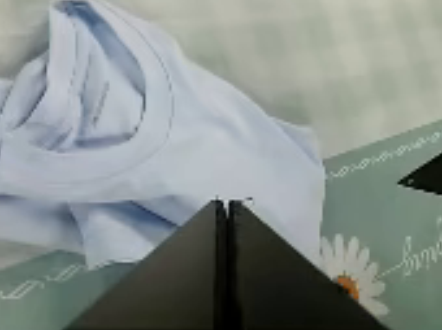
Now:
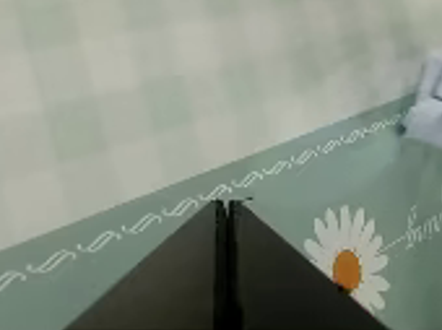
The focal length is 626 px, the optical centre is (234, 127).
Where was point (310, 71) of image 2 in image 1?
[299, 113]
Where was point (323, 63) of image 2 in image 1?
[311, 106]
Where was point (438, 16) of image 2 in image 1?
[421, 64]
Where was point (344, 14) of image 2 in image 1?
[329, 63]
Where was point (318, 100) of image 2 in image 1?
[308, 138]
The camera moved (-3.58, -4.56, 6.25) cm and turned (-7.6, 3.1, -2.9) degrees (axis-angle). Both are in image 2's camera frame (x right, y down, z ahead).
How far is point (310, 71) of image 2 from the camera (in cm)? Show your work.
Same point in image 1: (299, 113)
Lens distortion: small
Without the rotation = (299, 113) rotated by (7.6, -3.1, 2.9) degrees = (268, 32)
Shift in x = 268 − 310 = -42 px
Pixels from centre = 268 − 234 = 34 px
Depth = (focal length × move right − pixels from centre × move ahead) ÷ shift = (626 × (-3.58) − 34 × 6.25) ÷ (-42) = (-2241.08 − 212.5) ÷ (-42) = -2453.58 ÷ (-42) = 58.4 cm
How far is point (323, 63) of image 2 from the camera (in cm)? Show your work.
Same point in image 1: (311, 106)
Lens distortion: small
Without the rotation = (311, 106) rotated by (7.6, -3.1, 2.9) degrees = (281, 25)
Shift in x = 281 − 323 = -42 px
Pixels from centre = 281 − 234 = 47 px
Depth = (focal length × move right − pixels from centre × move ahead) ÷ shift = (626 × (-3.58) − 47 × 6.25) ÷ (-42) = (-2241.08 − 293.75) ÷ (-42) = -2534.83 ÷ (-42) = 60.4 cm
